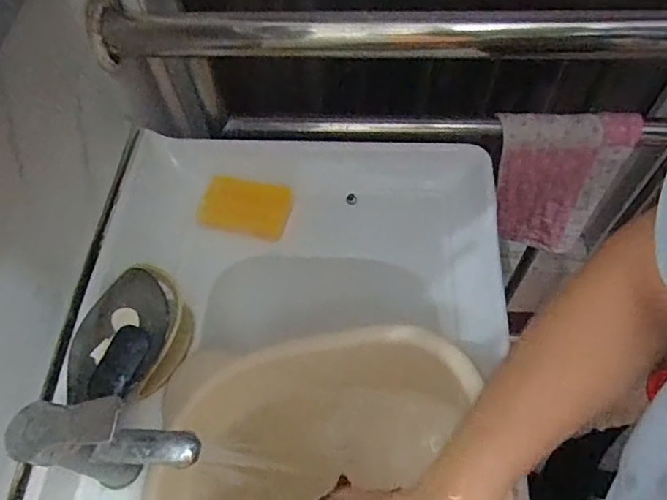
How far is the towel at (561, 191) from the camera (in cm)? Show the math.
Edge pixels: (499, 119), (643, 120)
True size ≈ 21.3 cm
Size in pixels = √((643 − 499)² + (120 − 119)²) = 144 px
Focal length ≈ 530 px
Distance from the camera = focal length × true size / size in pixels = 530 × 21.3 / 144 = 78.4 cm
